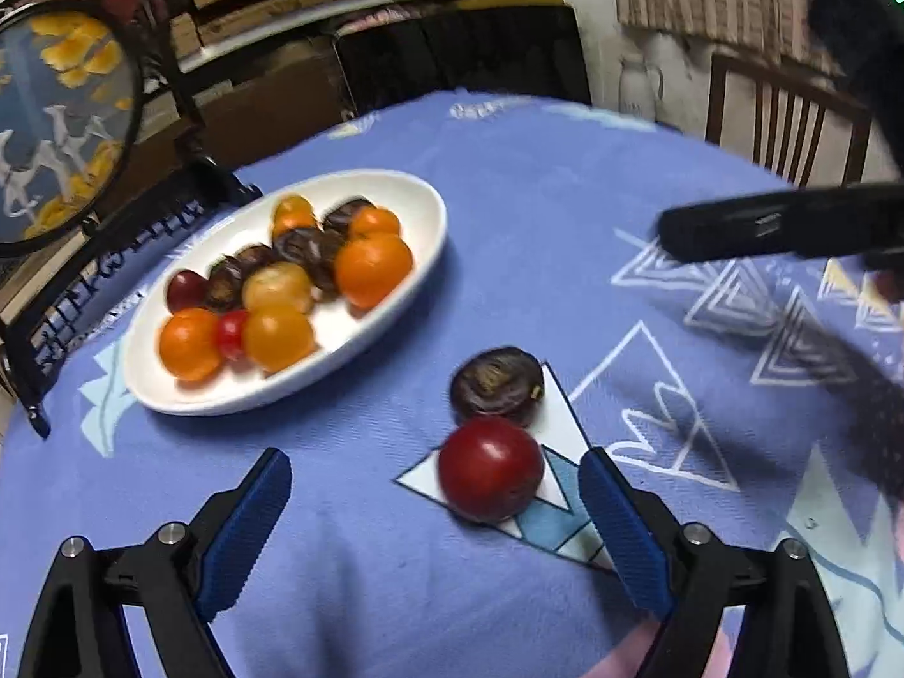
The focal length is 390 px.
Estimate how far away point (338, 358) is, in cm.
18.0
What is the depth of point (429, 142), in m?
0.438
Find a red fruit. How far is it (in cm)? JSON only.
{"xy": [490, 469], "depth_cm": 12.4}
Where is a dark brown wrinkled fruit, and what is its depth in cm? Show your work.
Position in the image: (498, 385)
Edges: (450, 383), (544, 387)
Apparent size = √((544 - 450)² + (387 - 383)²) = 94 px
Real size ≈ 4.1 cm
Depth = focal length · real size / apparent size = 390 · 4.1 / 94 = 17.0 cm
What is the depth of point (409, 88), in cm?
103.5
